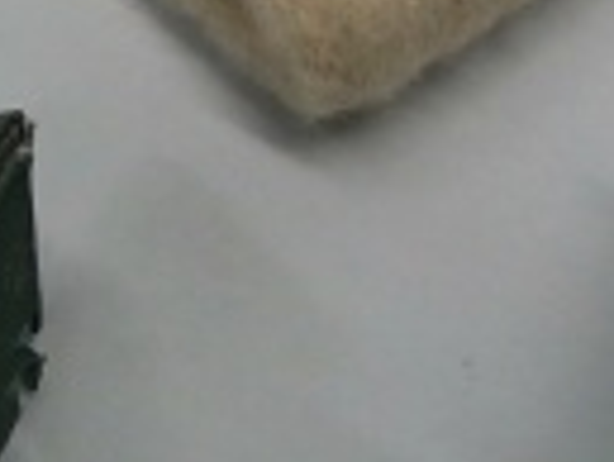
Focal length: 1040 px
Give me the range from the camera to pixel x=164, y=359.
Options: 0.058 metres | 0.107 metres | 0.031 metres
0.107 metres
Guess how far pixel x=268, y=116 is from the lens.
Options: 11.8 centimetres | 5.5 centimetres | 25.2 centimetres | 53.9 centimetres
11.8 centimetres
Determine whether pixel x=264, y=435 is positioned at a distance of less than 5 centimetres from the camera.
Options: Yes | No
No
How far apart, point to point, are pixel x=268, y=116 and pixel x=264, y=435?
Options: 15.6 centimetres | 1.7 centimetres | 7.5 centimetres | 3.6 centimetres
3.6 centimetres
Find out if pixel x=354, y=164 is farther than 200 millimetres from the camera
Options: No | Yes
No
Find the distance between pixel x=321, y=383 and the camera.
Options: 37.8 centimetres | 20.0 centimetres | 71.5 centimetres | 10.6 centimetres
10.6 centimetres
